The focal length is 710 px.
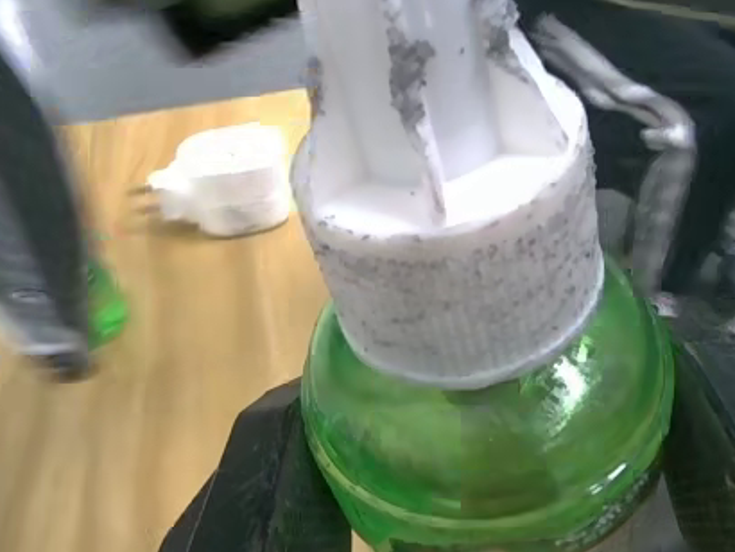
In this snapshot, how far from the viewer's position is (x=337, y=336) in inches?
2.88

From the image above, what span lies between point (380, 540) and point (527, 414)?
2.2 cm

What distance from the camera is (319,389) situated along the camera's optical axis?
7.5 centimetres

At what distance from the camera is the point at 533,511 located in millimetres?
65

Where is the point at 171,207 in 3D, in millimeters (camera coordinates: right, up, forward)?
(-100, 35, 375)

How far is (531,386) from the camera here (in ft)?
0.21

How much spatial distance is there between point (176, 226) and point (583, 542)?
32.9cm

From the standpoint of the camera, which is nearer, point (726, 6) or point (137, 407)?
point (726, 6)

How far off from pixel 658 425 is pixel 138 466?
0.702ft

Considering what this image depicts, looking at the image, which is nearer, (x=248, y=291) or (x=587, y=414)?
(x=587, y=414)

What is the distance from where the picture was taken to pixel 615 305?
0.07 meters

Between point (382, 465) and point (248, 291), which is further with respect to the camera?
point (248, 291)

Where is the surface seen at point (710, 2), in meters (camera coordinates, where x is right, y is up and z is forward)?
(0.039, 0.031, 0.078)

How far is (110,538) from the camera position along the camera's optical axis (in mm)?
225

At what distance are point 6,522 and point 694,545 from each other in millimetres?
226

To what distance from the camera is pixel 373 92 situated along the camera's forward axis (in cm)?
5.8

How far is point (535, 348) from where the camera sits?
6.1 centimetres

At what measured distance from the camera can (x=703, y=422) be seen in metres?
0.07

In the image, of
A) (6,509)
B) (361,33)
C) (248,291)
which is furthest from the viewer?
(248,291)

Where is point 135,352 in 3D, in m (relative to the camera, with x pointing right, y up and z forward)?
(-0.093, -0.031, 0.292)

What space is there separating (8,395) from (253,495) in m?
0.24

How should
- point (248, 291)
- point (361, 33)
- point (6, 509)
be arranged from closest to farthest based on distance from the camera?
point (361, 33)
point (6, 509)
point (248, 291)

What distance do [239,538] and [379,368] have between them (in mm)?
20
